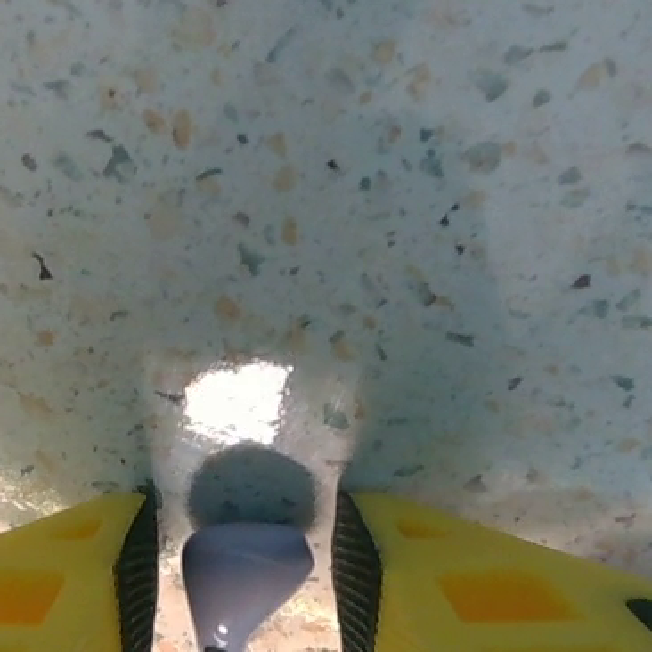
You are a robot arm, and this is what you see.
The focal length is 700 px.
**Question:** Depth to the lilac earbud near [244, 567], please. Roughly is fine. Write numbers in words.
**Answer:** three inches

